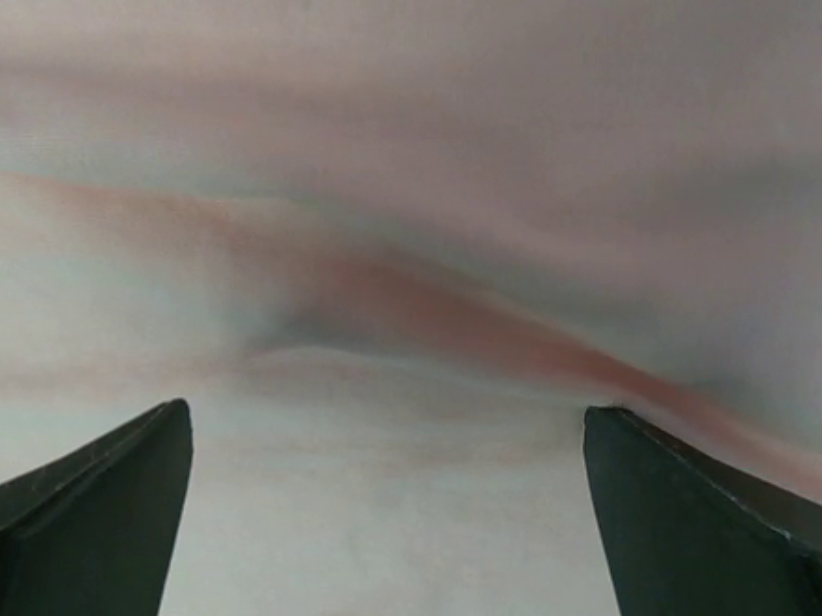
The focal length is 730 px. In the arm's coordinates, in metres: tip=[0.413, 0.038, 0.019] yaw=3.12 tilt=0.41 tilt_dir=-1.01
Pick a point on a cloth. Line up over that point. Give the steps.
Cloth: pixel (392, 169)
Where the gripper would land: (398, 389)
Offset right in the picture ≈ -0.001 m
Offset up in the picture ≈ 0.050 m
Picture right, in the arm's axes = (cos(yaw), sin(yaw)) = (cos(3.12), sin(3.12)) = (-1.000, 0.022)
Picture up, in the arm's axes = (-sin(yaw), cos(yaw)) = (-0.022, -1.000)
Move = offset right * picture right + offset up * picture up = -0.001 * (-1.000, 0.022) + 0.050 * (-0.022, -1.000) = (0.000, -0.050) m
New position = tip + move = (0.413, 0.038) + (0.000, -0.050) = (0.413, -0.012) m
Distance to move = sqrt(0.000^2 + (-0.050)^2) = 0.050 m
Lined up already (within 0.02 m)? 0.050 >= 0.02, so no
